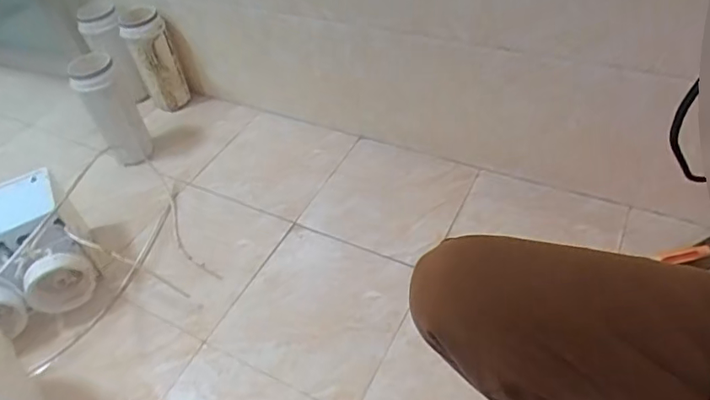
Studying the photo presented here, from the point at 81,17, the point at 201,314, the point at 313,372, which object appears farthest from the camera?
the point at 81,17

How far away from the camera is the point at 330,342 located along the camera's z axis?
34.38 inches

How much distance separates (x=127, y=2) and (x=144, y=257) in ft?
2.110

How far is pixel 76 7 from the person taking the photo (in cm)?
126.0

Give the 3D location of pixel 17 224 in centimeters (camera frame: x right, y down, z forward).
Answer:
(-58.0, 4.3, 87.0)

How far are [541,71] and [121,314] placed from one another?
86.2 centimetres

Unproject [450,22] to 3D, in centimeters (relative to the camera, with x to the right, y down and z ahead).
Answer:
(18.5, -34.4, 99.1)

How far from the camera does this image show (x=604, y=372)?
15.42 inches

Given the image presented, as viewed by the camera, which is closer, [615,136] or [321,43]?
[615,136]

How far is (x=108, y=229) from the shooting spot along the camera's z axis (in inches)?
41.39

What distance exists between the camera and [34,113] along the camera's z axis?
4.629ft

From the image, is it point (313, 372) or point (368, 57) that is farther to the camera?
point (368, 57)

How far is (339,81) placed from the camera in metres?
1.120

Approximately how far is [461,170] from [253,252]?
0.476m

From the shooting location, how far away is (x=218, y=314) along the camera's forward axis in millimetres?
931

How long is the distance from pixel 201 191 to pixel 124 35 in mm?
416

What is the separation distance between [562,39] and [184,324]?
0.812 meters

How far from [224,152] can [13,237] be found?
0.465 metres

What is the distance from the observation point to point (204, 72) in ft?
4.351

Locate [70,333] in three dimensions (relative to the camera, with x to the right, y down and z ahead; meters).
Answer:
(-0.516, 0.242, 0.923)

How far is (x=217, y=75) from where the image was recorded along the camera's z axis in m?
1.324

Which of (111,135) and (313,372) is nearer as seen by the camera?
(313,372)

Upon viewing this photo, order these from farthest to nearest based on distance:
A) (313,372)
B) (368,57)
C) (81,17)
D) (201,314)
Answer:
(81,17)
(368,57)
(201,314)
(313,372)
